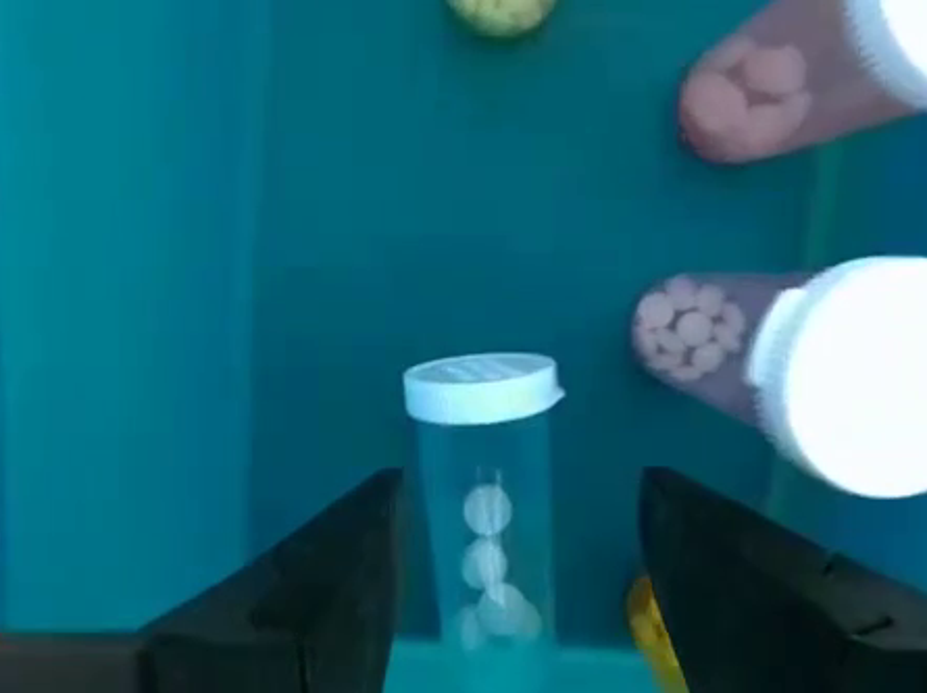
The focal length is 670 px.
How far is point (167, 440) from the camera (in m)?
0.10
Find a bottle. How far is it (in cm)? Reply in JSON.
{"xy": [857, 356], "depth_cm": 7.0}
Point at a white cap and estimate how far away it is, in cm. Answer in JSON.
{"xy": [482, 388], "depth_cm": 10.3}
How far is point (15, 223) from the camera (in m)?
0.06
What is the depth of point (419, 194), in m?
0.13
